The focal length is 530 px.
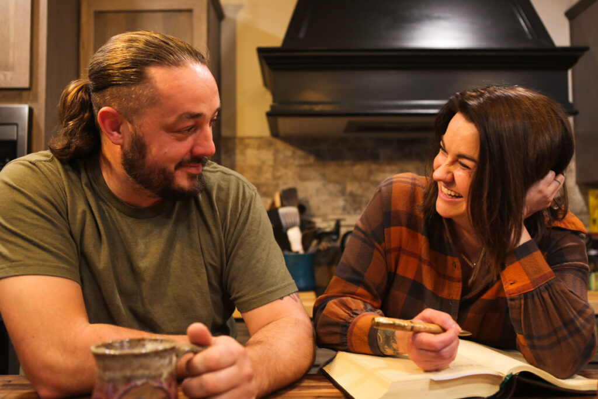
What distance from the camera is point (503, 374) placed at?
0.74 metres

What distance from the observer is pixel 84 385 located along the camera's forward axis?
743mm

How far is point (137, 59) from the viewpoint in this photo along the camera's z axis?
0.94m

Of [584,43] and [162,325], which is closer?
[162,325]

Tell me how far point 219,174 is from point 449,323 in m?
0.55

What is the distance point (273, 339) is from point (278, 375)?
9 centimetres

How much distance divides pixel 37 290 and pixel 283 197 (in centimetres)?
163

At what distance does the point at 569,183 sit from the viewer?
2.46 meters

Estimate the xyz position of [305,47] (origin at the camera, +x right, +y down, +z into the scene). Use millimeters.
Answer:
(23, -567, 1979)

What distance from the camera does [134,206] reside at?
1.00 m

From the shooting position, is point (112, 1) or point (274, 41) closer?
point (112, 1)

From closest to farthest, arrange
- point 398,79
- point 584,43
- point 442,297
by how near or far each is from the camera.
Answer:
point 442,297 → point 398,79 → point 584,43

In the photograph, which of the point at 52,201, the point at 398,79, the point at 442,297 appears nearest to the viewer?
the point at 52,201

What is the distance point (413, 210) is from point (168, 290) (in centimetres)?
53

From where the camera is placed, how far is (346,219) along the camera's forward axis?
2480mm

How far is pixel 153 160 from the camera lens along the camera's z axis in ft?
3.08

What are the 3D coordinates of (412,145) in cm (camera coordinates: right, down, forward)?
(53, -25, 249)

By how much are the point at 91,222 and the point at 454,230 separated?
73 centimetres

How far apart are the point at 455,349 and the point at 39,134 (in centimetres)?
162

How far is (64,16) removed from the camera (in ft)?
6.58

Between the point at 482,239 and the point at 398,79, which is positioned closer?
the point at 482,239

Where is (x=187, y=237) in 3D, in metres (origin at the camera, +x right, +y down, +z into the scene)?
(-0.21, 0.07, 1.01)

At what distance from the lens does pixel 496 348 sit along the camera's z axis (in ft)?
3.63
